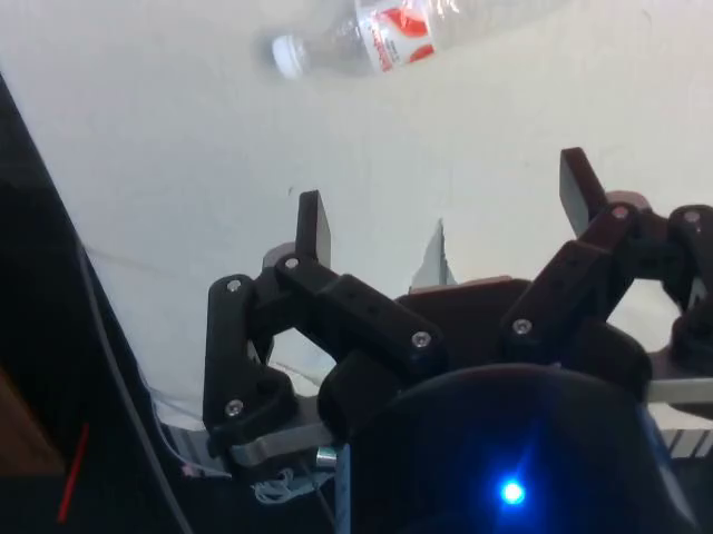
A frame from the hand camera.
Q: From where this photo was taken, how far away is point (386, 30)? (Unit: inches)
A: 19.1 inches
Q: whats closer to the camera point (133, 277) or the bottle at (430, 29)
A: the bottle at (430, 29)
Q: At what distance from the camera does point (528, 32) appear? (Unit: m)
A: 0.557 meters
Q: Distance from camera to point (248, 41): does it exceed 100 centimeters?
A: no
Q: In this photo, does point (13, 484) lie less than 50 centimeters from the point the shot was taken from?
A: no
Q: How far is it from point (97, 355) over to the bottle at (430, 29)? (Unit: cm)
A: 95.9 centimeters
